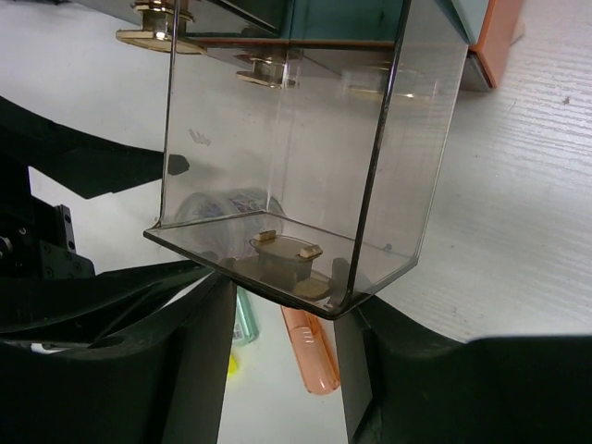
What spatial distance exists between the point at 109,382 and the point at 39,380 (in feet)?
0.03

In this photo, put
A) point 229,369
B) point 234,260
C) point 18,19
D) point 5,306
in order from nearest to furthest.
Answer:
point 234,260
point 5,306
point 229,369
point 18,19

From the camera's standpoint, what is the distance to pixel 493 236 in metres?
0.19

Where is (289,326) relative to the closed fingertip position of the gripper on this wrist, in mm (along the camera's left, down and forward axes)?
(0, 54, 112)

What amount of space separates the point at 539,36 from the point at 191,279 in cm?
22.7

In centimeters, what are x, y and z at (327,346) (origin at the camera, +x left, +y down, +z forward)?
(-2.1, 8.5, 25.6)

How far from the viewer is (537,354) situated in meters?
0.03

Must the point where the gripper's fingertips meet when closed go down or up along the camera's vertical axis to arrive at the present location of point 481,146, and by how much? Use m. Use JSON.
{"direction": "up", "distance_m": 0.060}

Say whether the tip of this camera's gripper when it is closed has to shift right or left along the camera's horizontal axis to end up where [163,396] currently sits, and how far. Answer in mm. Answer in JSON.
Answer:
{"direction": "left", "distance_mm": 21}

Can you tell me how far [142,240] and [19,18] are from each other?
0.34 metres

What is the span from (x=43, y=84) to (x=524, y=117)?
1.670ft

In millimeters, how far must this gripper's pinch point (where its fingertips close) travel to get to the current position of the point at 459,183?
114

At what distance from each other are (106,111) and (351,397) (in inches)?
14.89

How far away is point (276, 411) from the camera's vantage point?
293 millimetres

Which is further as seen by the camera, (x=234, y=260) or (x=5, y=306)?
(x=5, y=306)

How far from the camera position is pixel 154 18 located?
142mm

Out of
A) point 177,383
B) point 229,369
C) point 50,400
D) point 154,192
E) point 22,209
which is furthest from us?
point 154,192

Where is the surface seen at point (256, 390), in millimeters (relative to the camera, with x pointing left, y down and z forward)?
(34, 138, 302)

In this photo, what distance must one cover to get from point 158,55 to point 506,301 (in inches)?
12.84

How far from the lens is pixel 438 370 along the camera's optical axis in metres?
0.04

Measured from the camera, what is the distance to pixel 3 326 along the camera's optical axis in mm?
142

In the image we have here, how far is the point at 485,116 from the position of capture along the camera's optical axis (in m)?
0.19

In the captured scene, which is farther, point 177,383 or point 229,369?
point 229,369

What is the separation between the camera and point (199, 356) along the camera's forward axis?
94 millimetres

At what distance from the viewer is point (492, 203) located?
0.19 m

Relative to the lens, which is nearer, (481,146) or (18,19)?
(481,146)

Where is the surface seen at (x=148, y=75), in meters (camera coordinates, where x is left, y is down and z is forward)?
(0.136, -0.136, 0.329)
